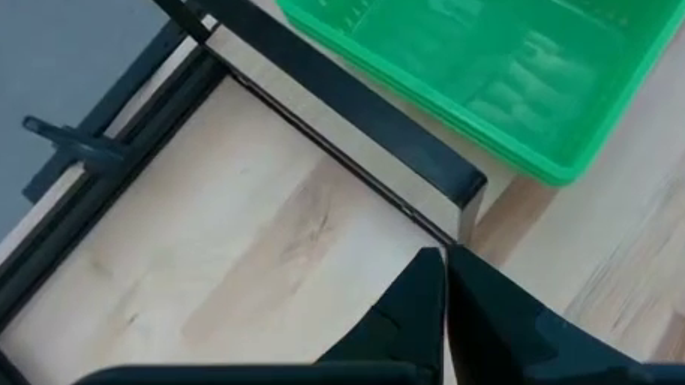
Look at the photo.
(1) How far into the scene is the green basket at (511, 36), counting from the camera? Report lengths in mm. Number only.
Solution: 261
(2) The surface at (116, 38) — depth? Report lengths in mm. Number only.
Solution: 1438
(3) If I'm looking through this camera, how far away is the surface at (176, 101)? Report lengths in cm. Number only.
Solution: 33.8
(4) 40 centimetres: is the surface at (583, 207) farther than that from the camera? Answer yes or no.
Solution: No.
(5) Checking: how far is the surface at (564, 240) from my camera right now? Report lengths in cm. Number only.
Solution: 28.0
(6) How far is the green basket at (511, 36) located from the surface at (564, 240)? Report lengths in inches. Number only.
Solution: 4.9
